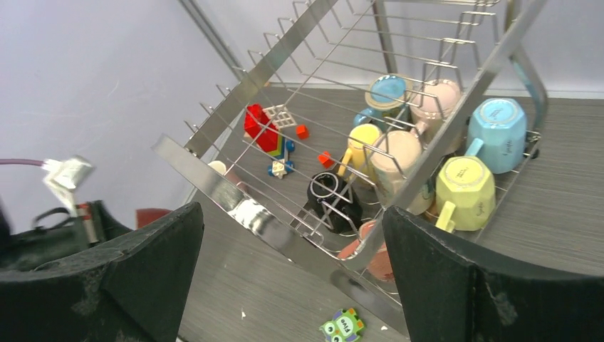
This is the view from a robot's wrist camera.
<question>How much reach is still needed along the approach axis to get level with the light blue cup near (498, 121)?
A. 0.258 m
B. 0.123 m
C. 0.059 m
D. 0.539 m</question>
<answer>A</answer>
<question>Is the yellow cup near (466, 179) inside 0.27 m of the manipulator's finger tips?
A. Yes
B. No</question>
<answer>B</answer>
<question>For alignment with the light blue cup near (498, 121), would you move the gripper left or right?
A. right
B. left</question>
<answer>A</answer>
